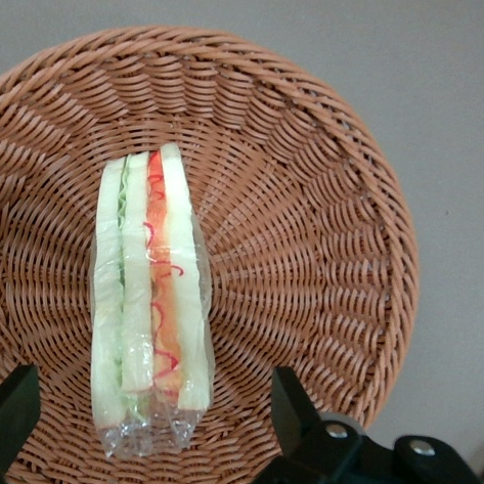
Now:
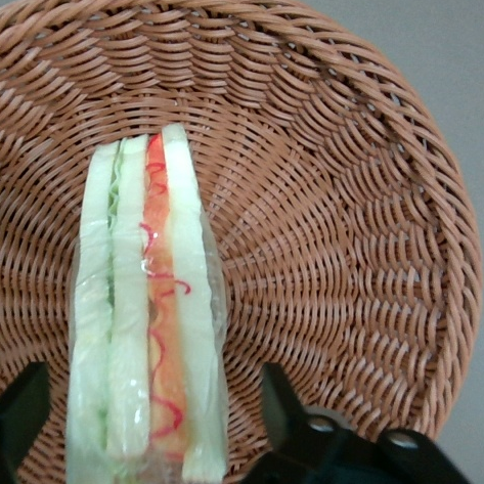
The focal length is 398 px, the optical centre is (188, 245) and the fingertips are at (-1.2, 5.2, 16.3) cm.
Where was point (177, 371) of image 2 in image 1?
[173, 329]
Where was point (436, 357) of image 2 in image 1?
[384, 332]
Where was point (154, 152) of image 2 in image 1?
[154, 166]
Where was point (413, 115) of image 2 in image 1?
[359, 137]
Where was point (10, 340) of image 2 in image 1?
[32, 324]
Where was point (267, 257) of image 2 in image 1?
[248, 252]
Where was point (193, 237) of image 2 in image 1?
[185, 233]
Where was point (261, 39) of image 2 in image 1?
[238, 77]
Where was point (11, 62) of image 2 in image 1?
[40, 96]
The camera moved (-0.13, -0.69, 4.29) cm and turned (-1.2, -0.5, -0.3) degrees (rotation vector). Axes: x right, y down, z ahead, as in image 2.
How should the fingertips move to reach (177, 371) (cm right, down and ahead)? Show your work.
Same point in image 1: (173, 329)
Lens distortion: small
With the camera's turn undone = (173, 329) rotated by (1.2, 0.5, 0.3) degrees = (176, 320)
Disparity in y = 320 - 371 = -51 px
Pixels from centre = 320 - 245 = 75 px
Depth = (focal length * move down - pixels from centre * move ahead) / disparity = (398 * (-0.69) - 75 * 4.29) / (-51) = (-274.62 - 321.75) / (-51) = -596.37 / (-51) = 11.7 cm
Right of the camera = (x - centre x) * depth / focal length = (177 - 188) * 11.7 / 398 = -0.3 cm
Down from the camera = (y - centre y) * depth / focal length = (371 - 245) * 11.7 / 398 = 3.7 cm
From the fingertips = (right, down, depth) - fingertips = (-0.3, 3.7, 11.7) - (-1.2, 5.2, 16.3) = (0.9, -1.5, -4.6) cm
Would closing now pinch that exact spot? no
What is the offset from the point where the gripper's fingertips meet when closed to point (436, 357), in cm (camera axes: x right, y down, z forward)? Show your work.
Same point in image 1: (384, 332)
Lens distortion: small
With the camera's turn undone = (384, 332) rotated by (1.2, 0.5, 0.3) degrees = (387, 325)
Disparity in x = 387 - 436 = -49 px
Pixels from centre = 387 - 188 = 199 px
Depth = (focal length * move right - pixels from centre * move ahead) / disparity = (398 * (-0.13) - 199 * 4.29) / (-49) = (-51.74 - 853.71) / (-49) = -905.45 / (-49) = 18.5 cm
Right of the camera: about 11.7 cm
Down from the camera: about 5.2 cm
From the fingertips = (right, down, depth) - fingertips = (11.7, 5.2, 18.5) - (-1.2, 5.2, 16.3) = (12.9, 0.0, 2.2) cm
Would closing now pinch that exact spot? no
